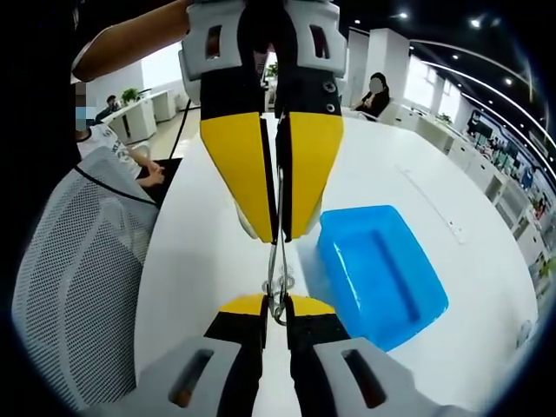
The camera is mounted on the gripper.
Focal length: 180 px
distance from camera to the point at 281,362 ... 13.6 cm.
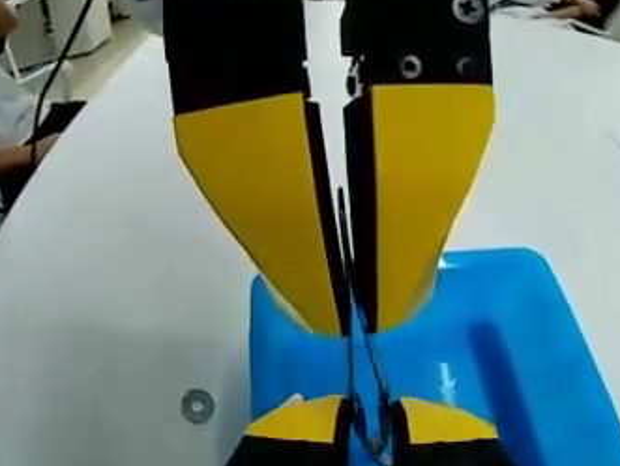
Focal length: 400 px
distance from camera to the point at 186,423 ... 15.8 cm.
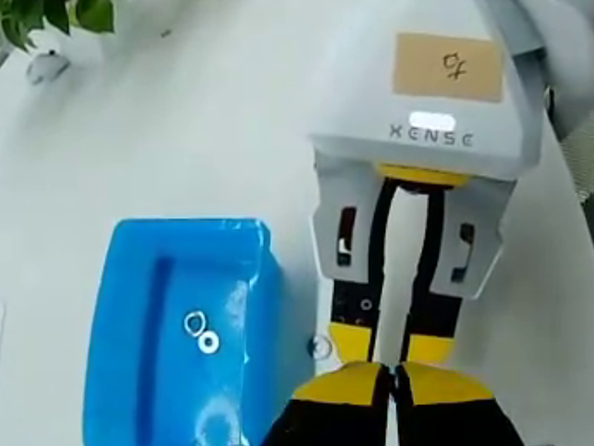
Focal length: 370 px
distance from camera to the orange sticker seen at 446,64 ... 7.3 cm.
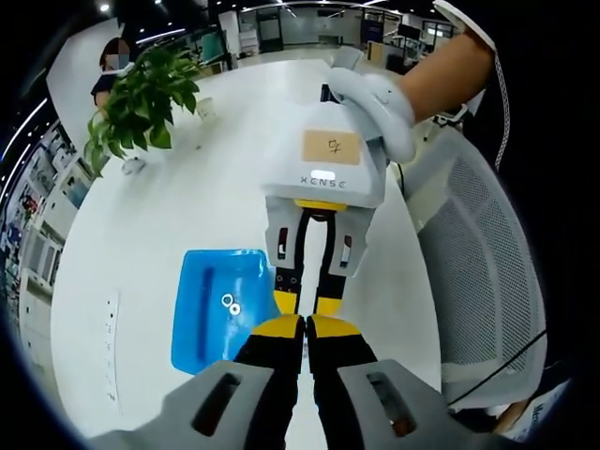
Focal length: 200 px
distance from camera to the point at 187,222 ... 33.7 cm.
